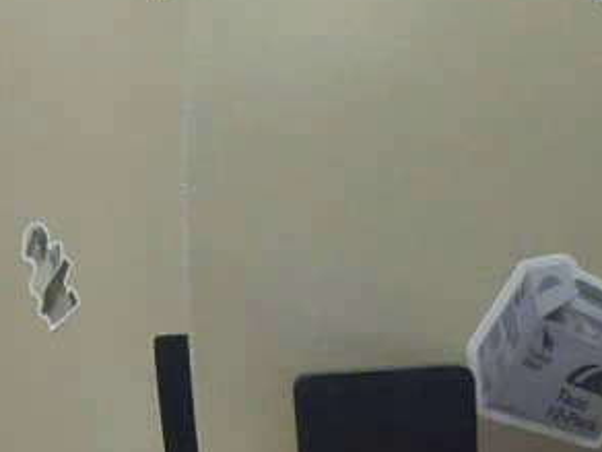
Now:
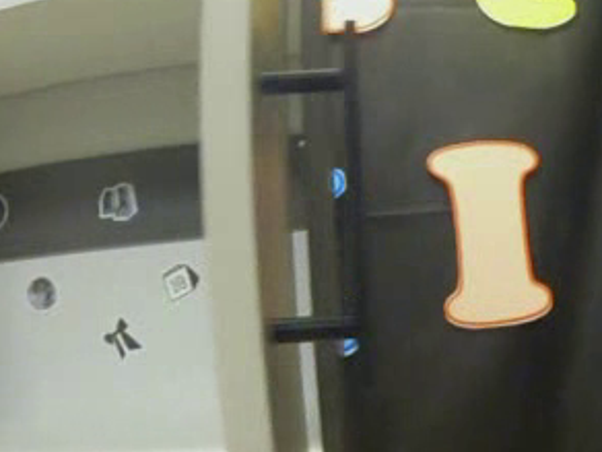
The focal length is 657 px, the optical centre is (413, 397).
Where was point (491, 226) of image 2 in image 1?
out of view
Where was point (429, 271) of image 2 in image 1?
out of view
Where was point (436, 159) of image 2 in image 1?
out of view
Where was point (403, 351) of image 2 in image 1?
out of view
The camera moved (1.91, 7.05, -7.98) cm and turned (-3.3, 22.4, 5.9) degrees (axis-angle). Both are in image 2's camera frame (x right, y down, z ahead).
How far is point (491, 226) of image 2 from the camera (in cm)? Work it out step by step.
In image 1: out of view, so can't triangulate
Depth by eye ~ 87.3 cm
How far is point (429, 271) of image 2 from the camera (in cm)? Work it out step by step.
In image 1: out of view, so can't triangulate
Depth by eye ~ 87.8 cm
